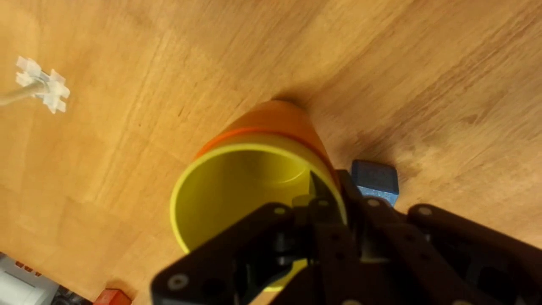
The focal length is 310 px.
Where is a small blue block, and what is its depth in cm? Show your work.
Position in the image: (374, 180)
Edge pixels: (350, 171), (398, 188)
Size in the image = √((398 − 350)² + (188 − 171)²) = 51 px
True size ≈ 3.6 cm
Depth = focal length × true size ÷ size in the image = 310 × 3.6 ÷ 51 = 21.9 cm
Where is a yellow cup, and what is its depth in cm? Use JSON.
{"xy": [237, 190], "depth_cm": 21.0}
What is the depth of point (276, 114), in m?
0.175
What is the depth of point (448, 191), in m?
0.239
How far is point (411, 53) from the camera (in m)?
0.188
